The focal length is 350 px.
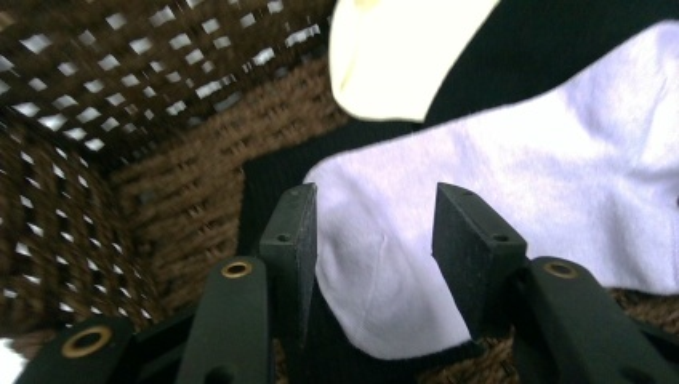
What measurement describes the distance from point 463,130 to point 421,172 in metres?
0.023

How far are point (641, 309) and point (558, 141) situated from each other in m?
0.069

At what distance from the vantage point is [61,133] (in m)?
0.148

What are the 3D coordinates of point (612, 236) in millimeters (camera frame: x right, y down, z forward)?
(97, 16, 123)

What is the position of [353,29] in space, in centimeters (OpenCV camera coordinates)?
(0.6, -7.2, 15.2)

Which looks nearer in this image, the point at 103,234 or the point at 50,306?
the point at 50,306

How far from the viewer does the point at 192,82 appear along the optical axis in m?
0.161

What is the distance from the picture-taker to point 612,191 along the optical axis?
12.2 cm

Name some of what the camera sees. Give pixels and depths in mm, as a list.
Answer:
- cream sock (401, 48): 152 mm
- lavender sock (519, 199): 132 mm
- black cloth (561, 31): 133 mm

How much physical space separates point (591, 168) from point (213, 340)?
136 millimetres

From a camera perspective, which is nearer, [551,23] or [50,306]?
[50,306]

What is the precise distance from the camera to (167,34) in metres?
0.135

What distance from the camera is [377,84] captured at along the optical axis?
0.502 ft

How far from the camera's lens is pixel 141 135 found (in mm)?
172

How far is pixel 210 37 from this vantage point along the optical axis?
145 millimetres

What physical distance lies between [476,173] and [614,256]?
0.056m

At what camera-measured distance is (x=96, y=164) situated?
167 mm

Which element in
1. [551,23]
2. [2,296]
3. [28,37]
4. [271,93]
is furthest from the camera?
[271,93]
